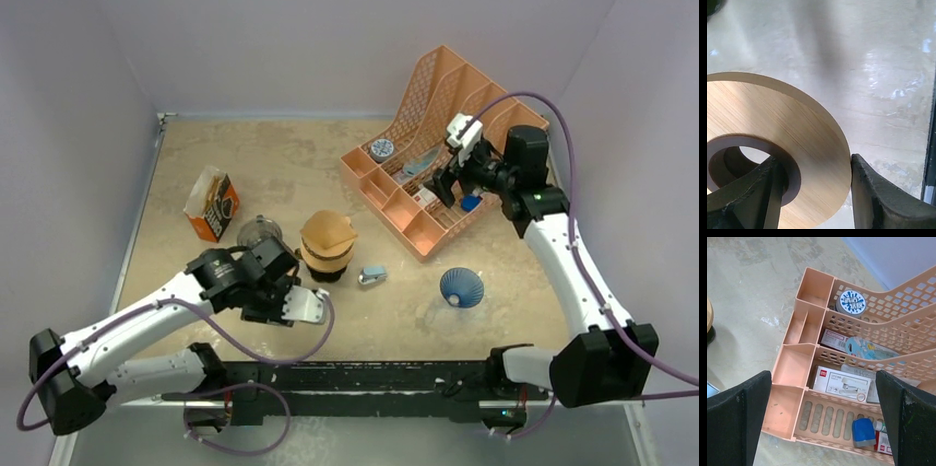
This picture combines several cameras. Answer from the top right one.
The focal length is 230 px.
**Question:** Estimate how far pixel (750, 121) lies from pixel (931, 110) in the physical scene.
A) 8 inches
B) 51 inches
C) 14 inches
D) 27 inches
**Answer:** A) 8 inches

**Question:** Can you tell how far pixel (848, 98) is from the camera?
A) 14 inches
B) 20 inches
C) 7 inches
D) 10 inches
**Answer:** D) 10 inches

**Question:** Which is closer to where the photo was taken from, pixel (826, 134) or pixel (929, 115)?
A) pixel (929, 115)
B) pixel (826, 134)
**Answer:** B) pixel (826, 134)

